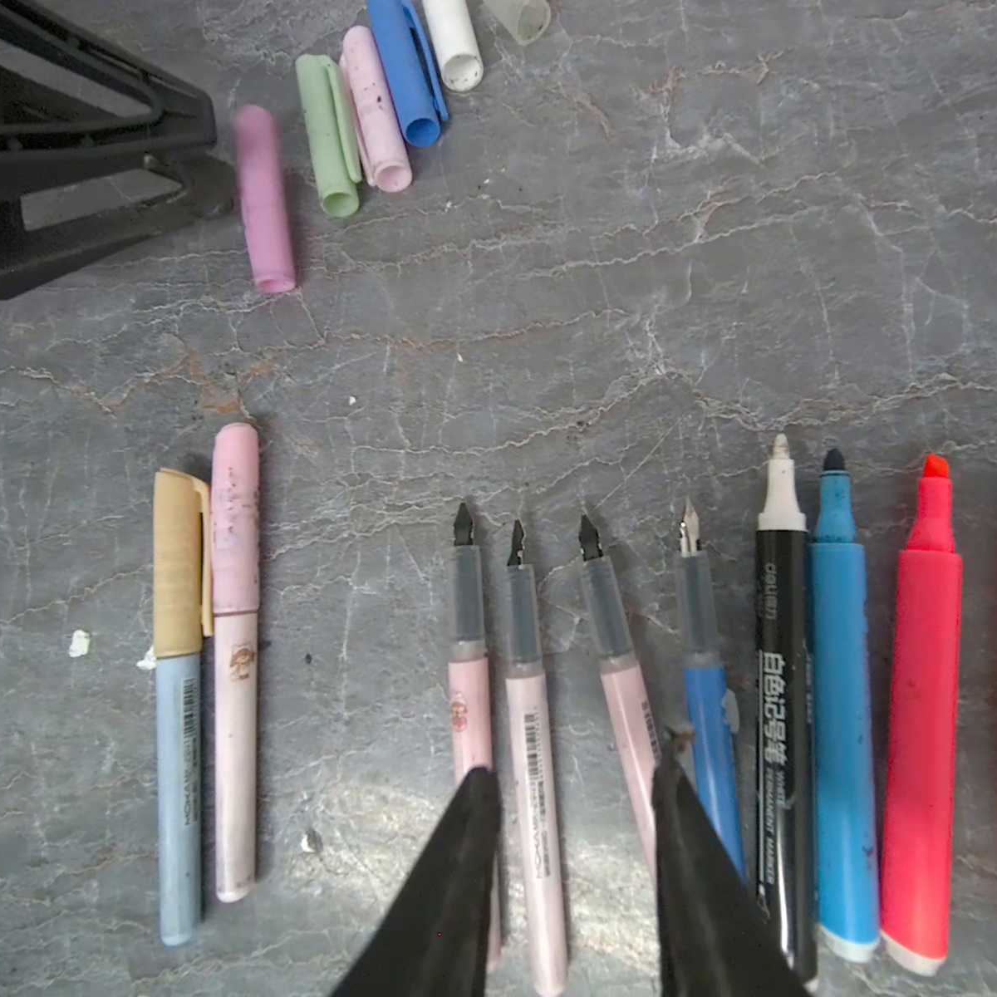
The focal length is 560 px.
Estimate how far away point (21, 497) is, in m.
0.208
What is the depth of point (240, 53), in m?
0.224
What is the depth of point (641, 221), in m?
0.189
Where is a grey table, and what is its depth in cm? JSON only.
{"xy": [874, 258], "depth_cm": 17.6}
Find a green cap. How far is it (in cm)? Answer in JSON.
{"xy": [327, 138], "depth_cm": 19.7}
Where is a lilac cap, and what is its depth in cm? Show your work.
Position in the image: (265, 198)
Opposite edges: (250, 106), (276, 292)
Size in the image = √((276 - 250)² + (292 - 106)²) = 188 px
Real size ≈ 7.2 cm
Distance from the camera = focal length · real size / size in the image = 560 · 7.2 / 188 = 21.4 cm
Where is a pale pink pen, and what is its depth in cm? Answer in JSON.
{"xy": [533, 758], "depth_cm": 16.0}
